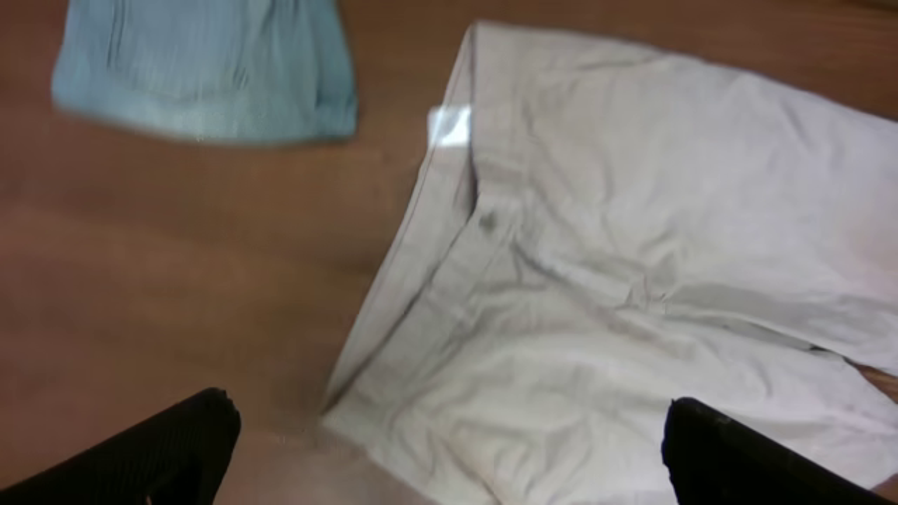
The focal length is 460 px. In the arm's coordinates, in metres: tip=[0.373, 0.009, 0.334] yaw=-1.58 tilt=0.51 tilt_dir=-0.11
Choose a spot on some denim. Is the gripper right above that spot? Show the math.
Denim: at (216, 70)
Where the gripper would land: (428, 306)
Error right in the image ≈ -0.196 m
Error up in the image ≈ 0.213 m
Image right, in the arm's axes = (cos(yaw), sin(yaw)) = (cos(-1.58), sin(-1.58)) = (-0.009, -1.000)
Image up, in the arm's axes = (-sin(yaw), cos(yaw)) = (1.000, -0.009)
Move = error right · image right + error up · image up = -0.196 · (-0.009, -1.000) + 0.213 · (1.000, -0.009) = (0.215, 0.194) m
Goal = tip + move = (0.373, 0.009) + (0.215, 0.194) = (0.588, 0.203) m
Length of the move = √(0.215² + 0.194²) = 0.290 m
Lined up (within 0.02 m)? 0.290 ≥ 0.02, so no
